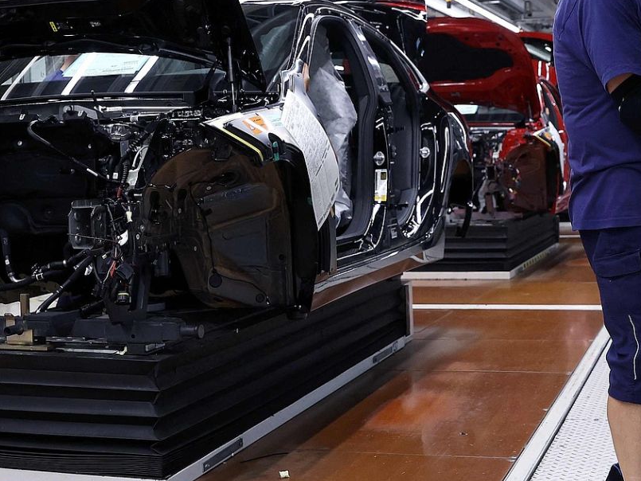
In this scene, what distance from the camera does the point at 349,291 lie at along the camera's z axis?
4375 millimetres

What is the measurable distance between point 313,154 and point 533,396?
147 cm

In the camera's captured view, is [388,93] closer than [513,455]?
No

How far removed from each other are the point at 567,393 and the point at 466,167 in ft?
6.87

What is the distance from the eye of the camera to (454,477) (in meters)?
3.40

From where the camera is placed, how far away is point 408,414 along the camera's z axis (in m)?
4.21

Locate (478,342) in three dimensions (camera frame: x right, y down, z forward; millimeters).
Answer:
(824, 524, 5660)

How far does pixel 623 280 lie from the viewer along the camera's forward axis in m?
2.55

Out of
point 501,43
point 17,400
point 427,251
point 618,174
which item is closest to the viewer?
point 618,174

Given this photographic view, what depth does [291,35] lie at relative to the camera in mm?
4217

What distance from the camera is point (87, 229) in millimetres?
3150

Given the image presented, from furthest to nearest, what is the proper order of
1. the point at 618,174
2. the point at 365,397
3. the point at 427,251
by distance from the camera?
the point at 427,251 > the point at 365,397 > the point at 618,174

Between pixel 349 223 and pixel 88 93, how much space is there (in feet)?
4.71

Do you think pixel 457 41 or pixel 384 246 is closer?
pixel 384 246

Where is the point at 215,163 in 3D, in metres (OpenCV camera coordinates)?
(-0.33, -0.24, 3.41)

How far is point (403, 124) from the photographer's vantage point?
5.45 meters

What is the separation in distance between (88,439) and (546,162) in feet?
21.1

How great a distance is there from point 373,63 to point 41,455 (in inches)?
96.3

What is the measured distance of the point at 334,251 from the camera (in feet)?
12.8

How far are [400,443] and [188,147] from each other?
4.31 ft

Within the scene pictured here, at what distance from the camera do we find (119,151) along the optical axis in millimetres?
3416

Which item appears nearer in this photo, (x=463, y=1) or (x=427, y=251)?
(x=427, y=251)

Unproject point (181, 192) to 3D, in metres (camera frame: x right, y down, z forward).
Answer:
(-0.43, -0.15, 3.36)
